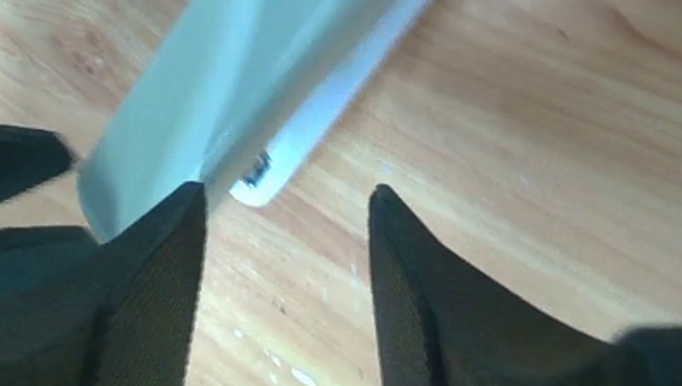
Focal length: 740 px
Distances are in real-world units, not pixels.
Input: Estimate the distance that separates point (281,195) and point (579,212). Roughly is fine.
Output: 8 cm
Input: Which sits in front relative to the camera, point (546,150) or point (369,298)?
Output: point (546,150)
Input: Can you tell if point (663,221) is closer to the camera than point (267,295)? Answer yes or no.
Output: yes
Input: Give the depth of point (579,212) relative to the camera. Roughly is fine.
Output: 16 cm
